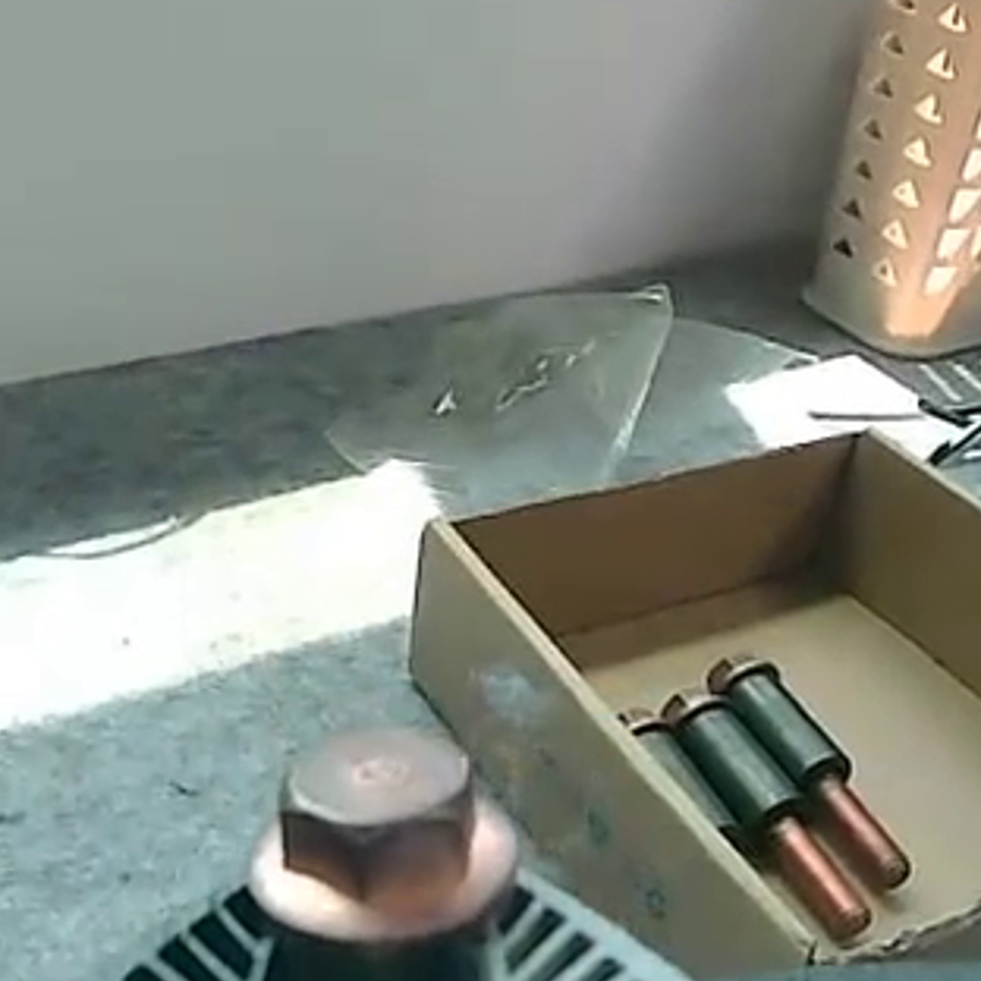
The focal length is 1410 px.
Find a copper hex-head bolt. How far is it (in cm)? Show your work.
Location: (382, 847)
Edge pixels: (382, 731), (382, 938)
Apparent size = 938 − 731 = 207 px
Physical size ≈ 1.6 cm
Distance from the camera = focal length × physical size / apparent size = 1410 × 1.6 / 207 = 10.9 cm
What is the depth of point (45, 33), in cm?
44.1
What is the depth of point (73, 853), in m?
0.329
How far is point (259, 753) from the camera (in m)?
0.362
